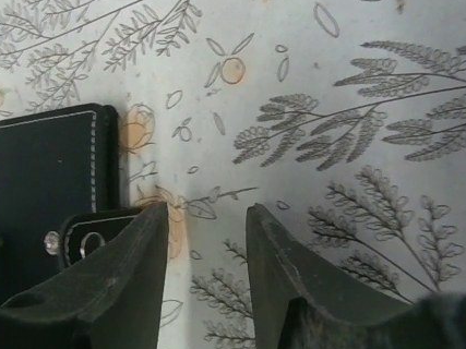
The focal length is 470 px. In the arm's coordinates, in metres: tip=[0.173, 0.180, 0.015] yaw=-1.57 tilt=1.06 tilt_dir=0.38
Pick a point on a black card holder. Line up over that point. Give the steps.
Black card holder: pixel (49, 149)
Where the gripper would land: (226, 214)
Offset right in the image ≈ -0.074 m
Offset up in the image ≈ 0.024 m
Image right, in the arm's axes = (cos(yaw), sin(yaw)) = (cos(-1.57), sin(-1.57)) = (0.001, -1.000)
Image up, in the arm's axes = (-sin(yaw), cos(yaw)) = (1.000, 0.001)
Move = offset right · image right + offset up · image up = -0.074 · (0.001, -1.000) + 0.024 · (1.000, 0.001) = (0.024, 0.074) m
Target = tip + move = (0.173, 0.180) + (0.024, 0.074) = (0.197, 0.254) m
Distance to move = √(0.024² + 0.074²) = 0.078 m
Lined up already (within 0.02 m)? 0.078 ≥ 0.02, so no
